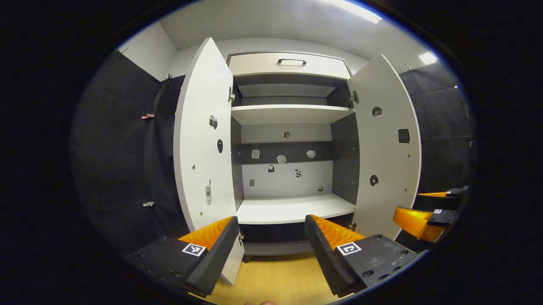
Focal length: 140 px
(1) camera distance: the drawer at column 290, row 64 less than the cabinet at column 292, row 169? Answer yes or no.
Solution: yes
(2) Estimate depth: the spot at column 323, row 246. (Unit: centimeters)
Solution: 6.7 centimeters
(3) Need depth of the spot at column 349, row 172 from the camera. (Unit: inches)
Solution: 20.5 inches
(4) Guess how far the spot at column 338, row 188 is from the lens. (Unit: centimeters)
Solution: 60.7 centimeters
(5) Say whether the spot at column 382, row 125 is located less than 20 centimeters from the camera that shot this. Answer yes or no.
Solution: no
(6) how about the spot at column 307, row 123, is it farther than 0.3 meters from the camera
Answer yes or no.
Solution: yes
